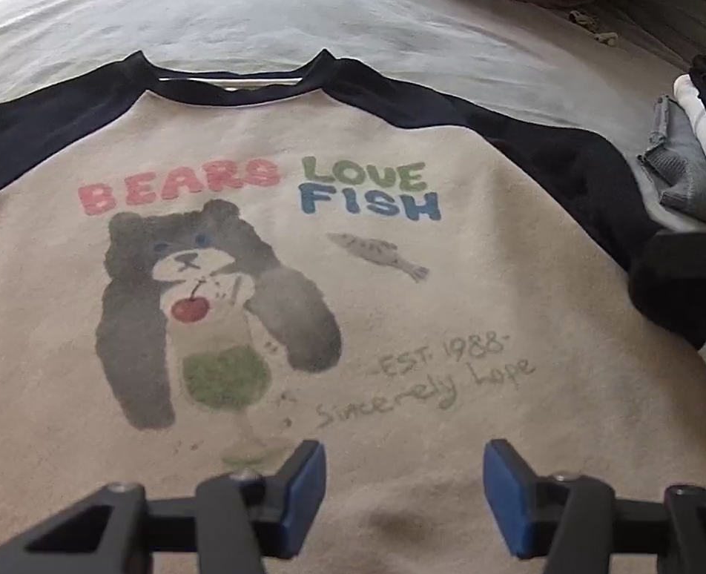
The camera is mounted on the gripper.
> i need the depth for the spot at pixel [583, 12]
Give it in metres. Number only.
0.879
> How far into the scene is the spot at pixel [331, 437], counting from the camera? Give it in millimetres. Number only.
188
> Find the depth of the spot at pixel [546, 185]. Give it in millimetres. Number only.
335
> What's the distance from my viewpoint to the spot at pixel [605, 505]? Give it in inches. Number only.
3.3
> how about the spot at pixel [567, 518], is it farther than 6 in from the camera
no
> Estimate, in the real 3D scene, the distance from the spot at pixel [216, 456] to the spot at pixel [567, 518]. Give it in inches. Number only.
4.9
